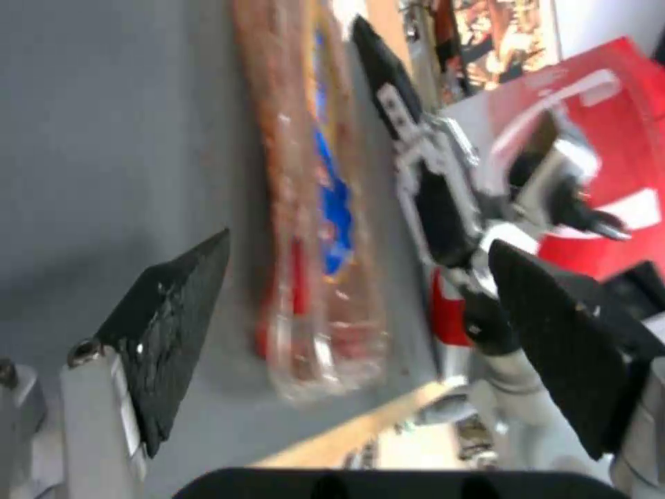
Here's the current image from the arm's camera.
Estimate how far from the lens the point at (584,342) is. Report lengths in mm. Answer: 80 mm
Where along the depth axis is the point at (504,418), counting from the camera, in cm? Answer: 26.5 cm
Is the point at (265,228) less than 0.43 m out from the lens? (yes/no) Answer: yes
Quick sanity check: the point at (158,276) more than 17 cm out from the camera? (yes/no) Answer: no
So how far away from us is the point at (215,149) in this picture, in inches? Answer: 6.4 in
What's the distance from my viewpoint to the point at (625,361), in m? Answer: 0.069 m
